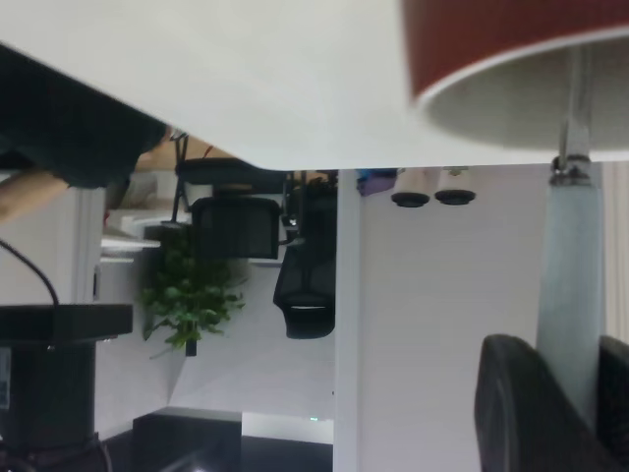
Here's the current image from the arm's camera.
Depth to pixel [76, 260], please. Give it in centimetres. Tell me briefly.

In camera coordinates, pixel [76, 260] has a depth of 213.8cm.

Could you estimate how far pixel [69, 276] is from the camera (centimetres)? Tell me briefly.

From where the picture was taken, pixel [69, 276] is about 211.8cm away.

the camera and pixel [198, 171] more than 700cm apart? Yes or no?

no

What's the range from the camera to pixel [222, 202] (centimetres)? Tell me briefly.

Measured from the camera, pixel [222, 202] is 320.9cm away.

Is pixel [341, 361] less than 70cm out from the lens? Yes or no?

no

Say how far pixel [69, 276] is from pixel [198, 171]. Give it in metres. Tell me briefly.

The estimated distance from pixel [198, 171] to pixel [69, 276] is 0.974m.

